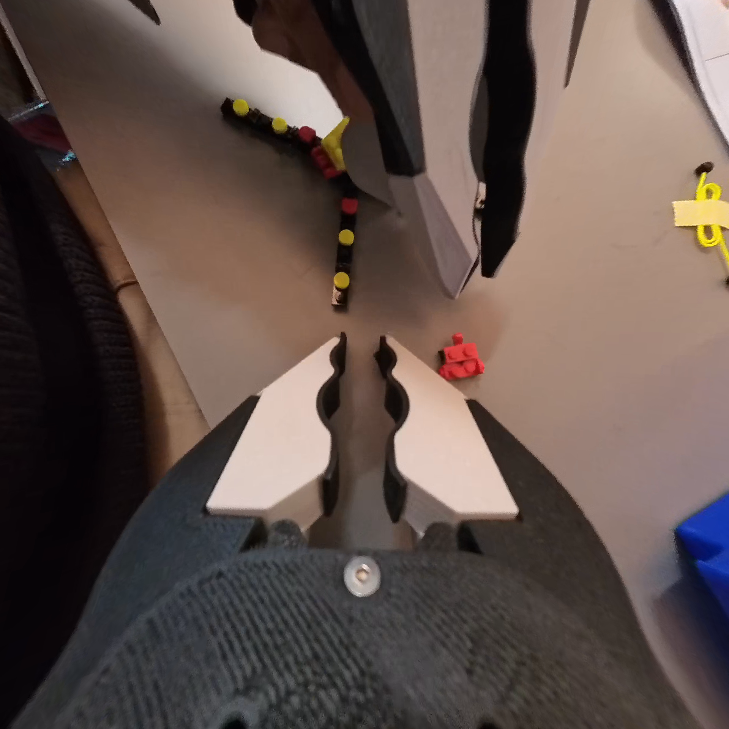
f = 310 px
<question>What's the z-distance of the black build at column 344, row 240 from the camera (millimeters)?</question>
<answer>~158 mm</answer>
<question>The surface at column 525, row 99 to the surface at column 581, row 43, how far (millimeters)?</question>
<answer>~169 mm</answer>
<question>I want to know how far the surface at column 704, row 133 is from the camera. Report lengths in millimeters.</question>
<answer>~184 mm</answer>
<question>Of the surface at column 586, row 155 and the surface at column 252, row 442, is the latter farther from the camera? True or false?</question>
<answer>false</answer>
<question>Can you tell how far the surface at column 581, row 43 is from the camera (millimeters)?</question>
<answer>~189 mm</answer>
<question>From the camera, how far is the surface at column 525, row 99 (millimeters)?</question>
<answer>~97 mm</answer>
